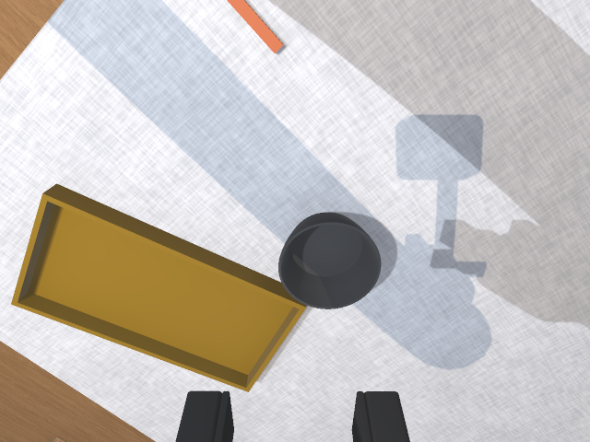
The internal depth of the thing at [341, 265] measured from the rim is 0.036 m.
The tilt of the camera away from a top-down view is 26 degrees.
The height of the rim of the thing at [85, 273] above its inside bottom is 0.017 m.
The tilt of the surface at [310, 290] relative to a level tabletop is 77 degrees.
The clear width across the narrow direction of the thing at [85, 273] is 0.117 m.
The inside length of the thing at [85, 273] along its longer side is 0.235 m.
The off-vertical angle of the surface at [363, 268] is 15 degrees.
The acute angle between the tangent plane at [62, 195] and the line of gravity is 1 degree.
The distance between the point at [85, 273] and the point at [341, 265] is 0.242 m.
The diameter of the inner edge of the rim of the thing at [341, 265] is 0.083 m.
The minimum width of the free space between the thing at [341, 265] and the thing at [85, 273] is 0.015 m.
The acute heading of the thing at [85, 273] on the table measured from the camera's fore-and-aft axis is 62 degrees.
